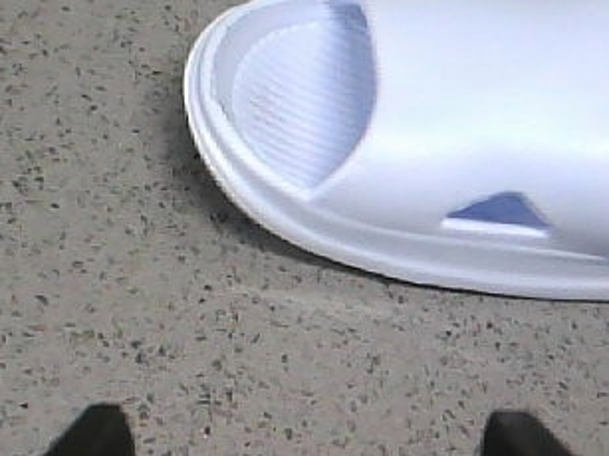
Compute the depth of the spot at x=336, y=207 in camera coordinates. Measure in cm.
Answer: Roughly 25.6 centimeters from the viewpoint.
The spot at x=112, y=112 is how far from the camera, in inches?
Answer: Roughly 11.2 inches.
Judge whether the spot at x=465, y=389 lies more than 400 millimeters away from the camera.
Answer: no
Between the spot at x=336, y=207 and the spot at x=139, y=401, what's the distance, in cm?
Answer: About 7.0 centimeters.
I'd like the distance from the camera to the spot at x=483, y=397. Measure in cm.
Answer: Roughly 27.0 centimeters.
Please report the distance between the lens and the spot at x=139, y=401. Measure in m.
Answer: Depth: 0.241 meters.
